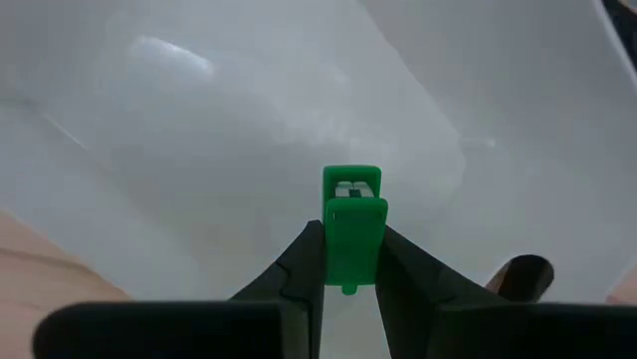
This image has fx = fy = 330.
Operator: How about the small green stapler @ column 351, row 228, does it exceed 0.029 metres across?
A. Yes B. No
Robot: B. No
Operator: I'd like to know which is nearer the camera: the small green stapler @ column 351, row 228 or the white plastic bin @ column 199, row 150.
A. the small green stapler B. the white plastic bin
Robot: A. the small green stapler
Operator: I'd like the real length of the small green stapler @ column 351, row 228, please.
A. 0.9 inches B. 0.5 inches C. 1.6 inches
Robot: C. 1.6 inches
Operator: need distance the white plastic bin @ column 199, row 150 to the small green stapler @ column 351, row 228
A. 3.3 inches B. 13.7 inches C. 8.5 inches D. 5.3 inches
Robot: A. 3.3 inches
